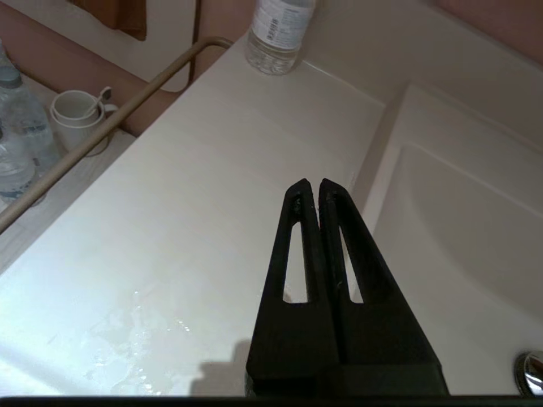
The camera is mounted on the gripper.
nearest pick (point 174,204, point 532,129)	point 174,204
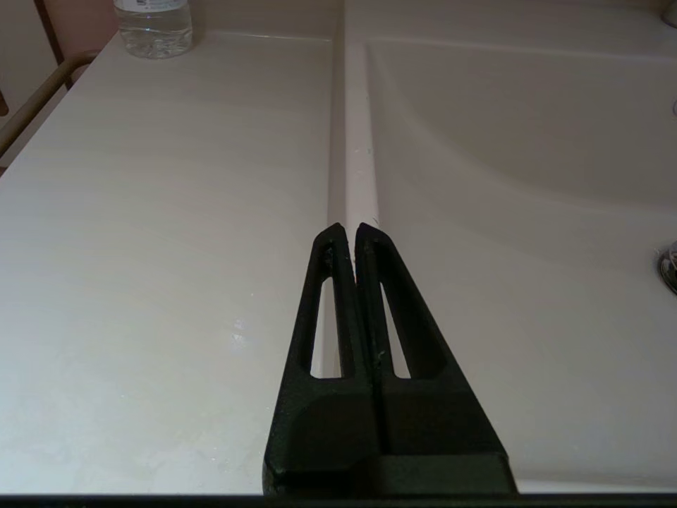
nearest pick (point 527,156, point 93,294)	point 93,294
